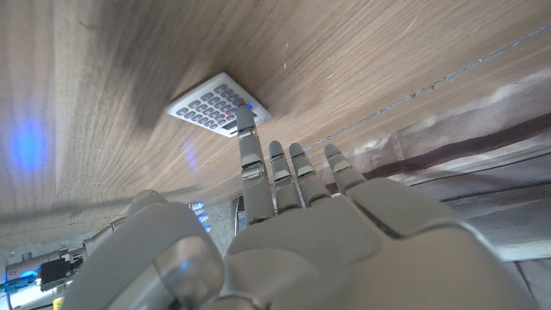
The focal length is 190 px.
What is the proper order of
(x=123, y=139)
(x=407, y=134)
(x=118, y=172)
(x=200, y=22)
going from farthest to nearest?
1. (x=407, y=134)
2. (x=118, y=172)
3. (x=123, y=139)
4. (x=200, y=22)

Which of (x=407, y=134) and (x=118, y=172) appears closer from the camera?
(x=118, y=172)

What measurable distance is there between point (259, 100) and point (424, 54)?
120 mm

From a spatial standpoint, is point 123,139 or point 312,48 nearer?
point 312,48

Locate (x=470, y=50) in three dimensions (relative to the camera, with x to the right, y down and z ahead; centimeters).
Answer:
(15.2, -7.7, 14.8)

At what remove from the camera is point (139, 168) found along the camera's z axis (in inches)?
7.11

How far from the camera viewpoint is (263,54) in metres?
0.099

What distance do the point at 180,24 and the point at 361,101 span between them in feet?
0.510

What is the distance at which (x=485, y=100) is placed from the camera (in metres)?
0.282

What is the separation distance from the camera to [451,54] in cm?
14.6

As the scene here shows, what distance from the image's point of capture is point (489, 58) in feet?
0.555

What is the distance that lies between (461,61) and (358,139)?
5.76 inches

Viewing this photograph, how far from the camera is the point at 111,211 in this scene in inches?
11.48

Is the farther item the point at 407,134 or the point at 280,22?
the point at 407,134

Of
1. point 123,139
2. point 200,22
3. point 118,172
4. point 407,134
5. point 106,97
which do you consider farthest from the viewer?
point 407,134

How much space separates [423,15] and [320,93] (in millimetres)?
67

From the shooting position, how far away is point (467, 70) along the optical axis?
0.179 m

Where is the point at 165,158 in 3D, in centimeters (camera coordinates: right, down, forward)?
(-9.8, -0.1, 17.9)

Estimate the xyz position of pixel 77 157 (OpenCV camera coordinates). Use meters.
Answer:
(-0.139, -0.002, 0.138)

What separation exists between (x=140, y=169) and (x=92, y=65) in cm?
12.3

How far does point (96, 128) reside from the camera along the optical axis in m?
0.116

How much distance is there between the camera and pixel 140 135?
13.5 cm

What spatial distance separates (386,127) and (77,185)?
35.9cm
